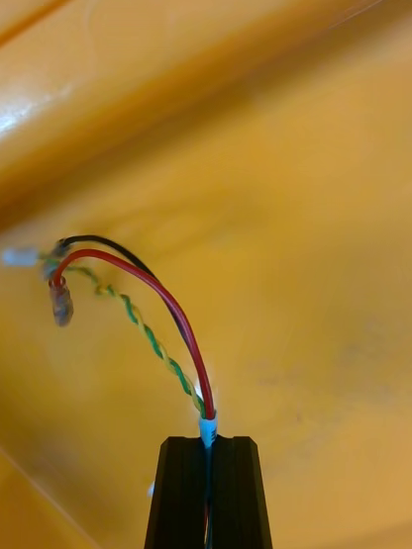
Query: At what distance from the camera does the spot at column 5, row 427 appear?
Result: 0.178 m
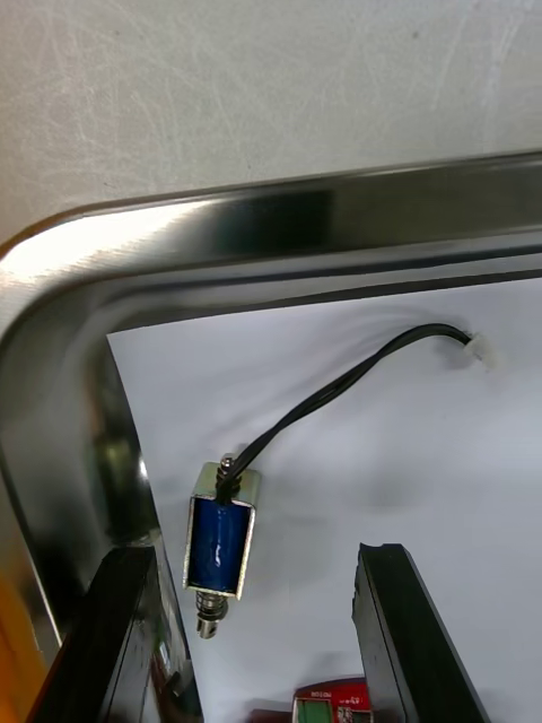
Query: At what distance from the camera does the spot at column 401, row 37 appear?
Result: 0.087 m
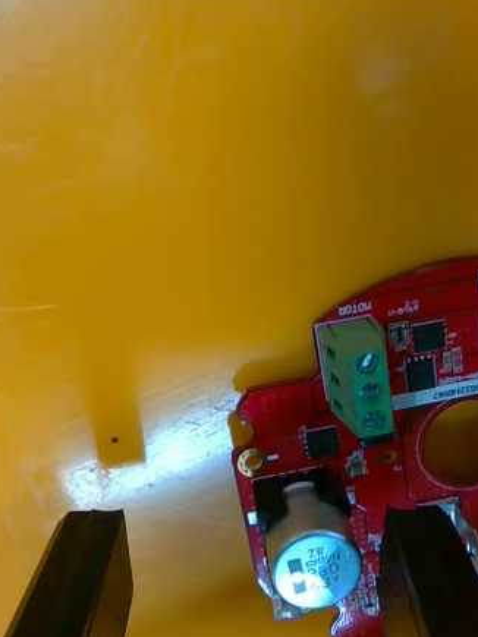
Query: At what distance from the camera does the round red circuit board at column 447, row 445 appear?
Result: 0.120 m
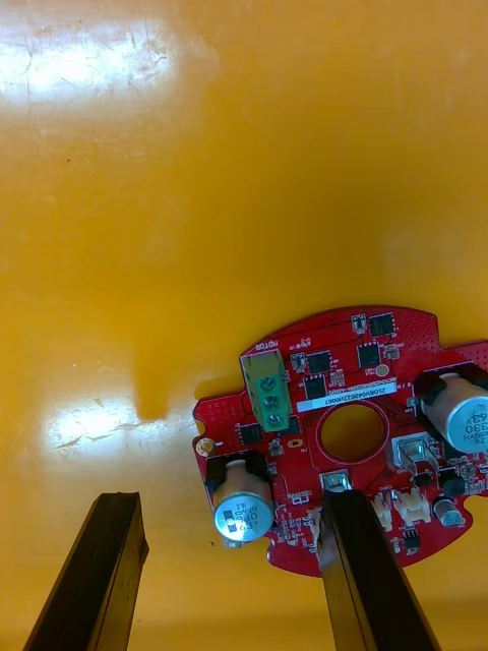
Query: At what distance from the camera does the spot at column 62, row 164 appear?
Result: 0.089 m
